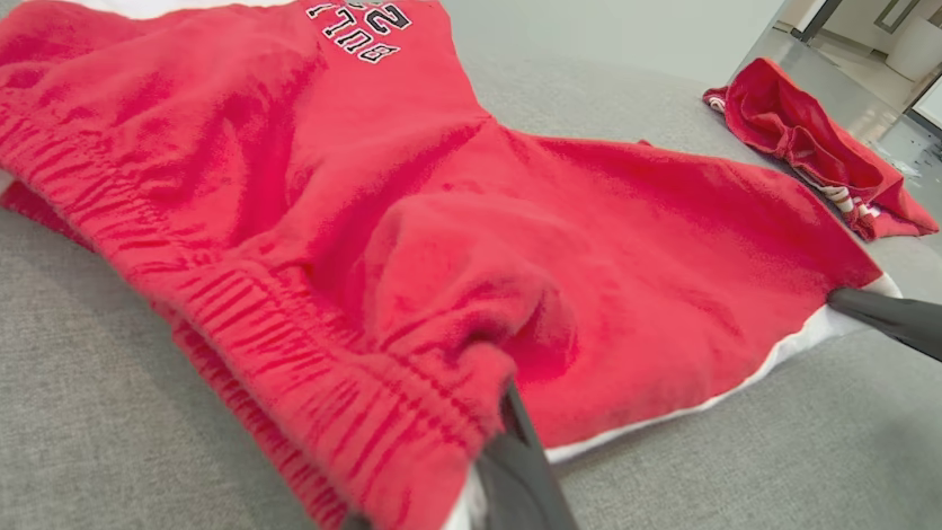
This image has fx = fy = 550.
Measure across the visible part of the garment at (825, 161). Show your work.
Actual span ≈ 21.0 cm
Endpoints: (733, 80), (910, 235)
Apparent span = √((910 − 733)² + (235 − 80)²) = 235 px
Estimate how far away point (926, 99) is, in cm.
332.8
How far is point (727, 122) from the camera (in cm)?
49.0
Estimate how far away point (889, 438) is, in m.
0.267
